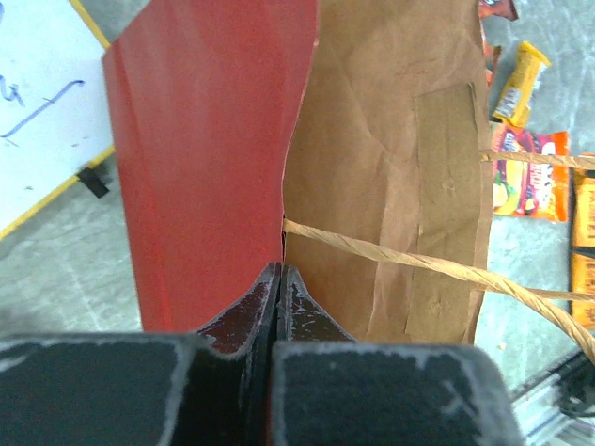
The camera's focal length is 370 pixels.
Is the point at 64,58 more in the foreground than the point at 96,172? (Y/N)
Y
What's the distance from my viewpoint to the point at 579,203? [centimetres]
57.8 centimetres
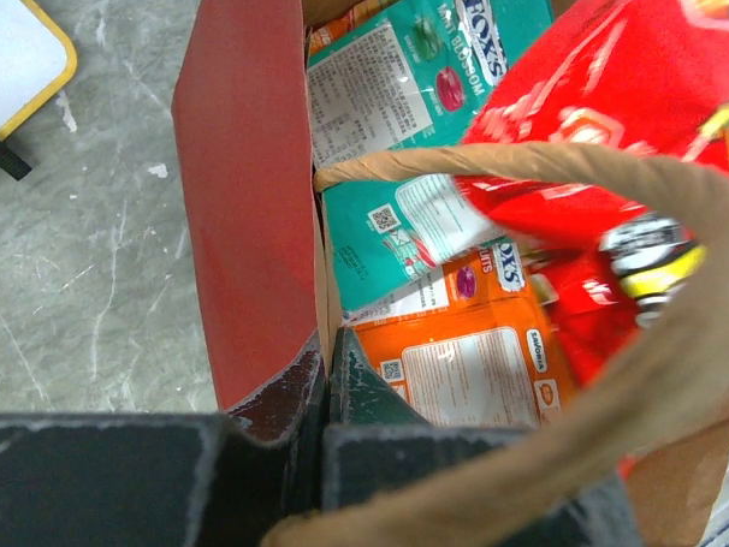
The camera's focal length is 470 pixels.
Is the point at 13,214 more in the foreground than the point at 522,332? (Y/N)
N
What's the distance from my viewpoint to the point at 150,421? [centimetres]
3.5 centimetres
